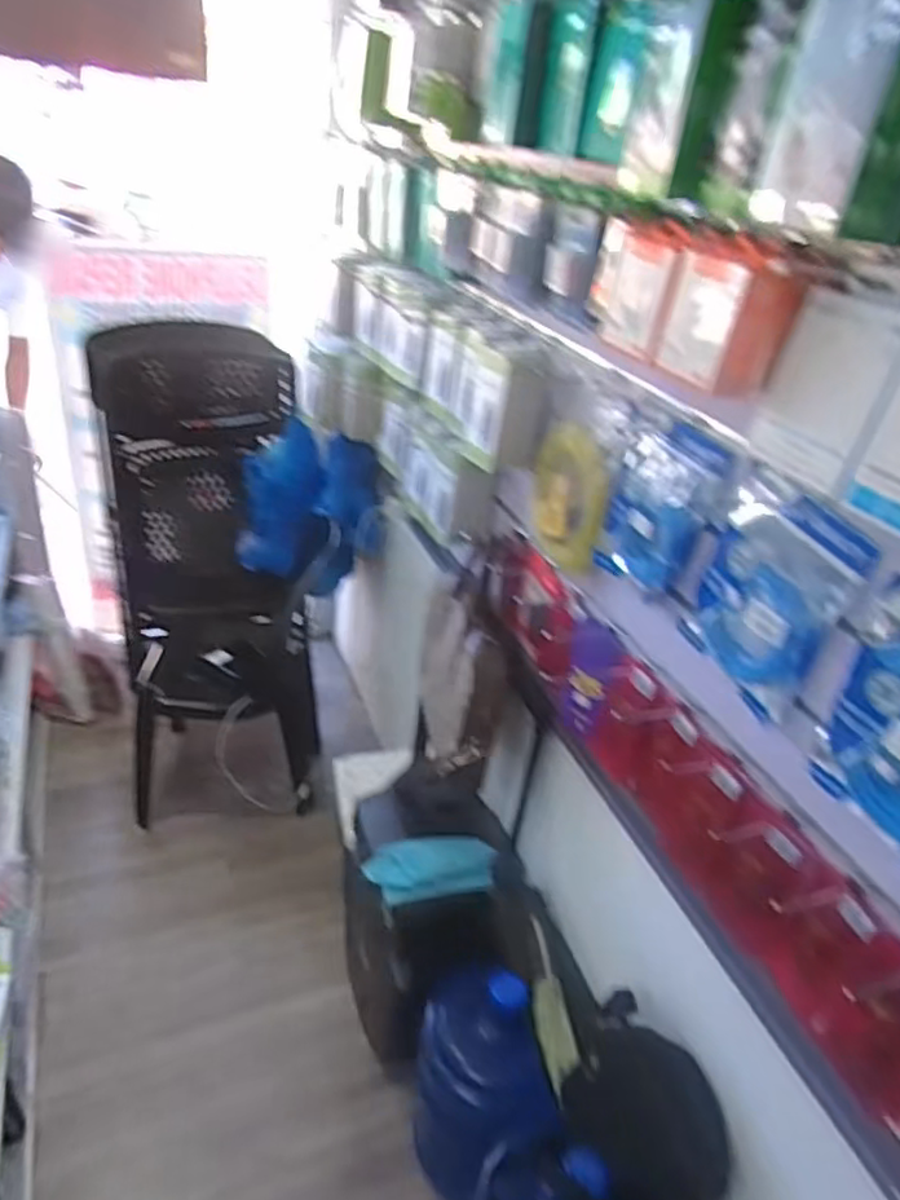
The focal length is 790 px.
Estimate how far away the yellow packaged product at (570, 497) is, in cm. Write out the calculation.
Edge pixels: (575, 423), (564, 571)
Physical size ≈ 21.5 cm
Size in pixels = √((575 − 564)² + (571 − 423)²) = 148 px
Depth = focal length × physical size ÷ size in pixels = 790 × 21.5 ÷ 148 = 114.8 cm
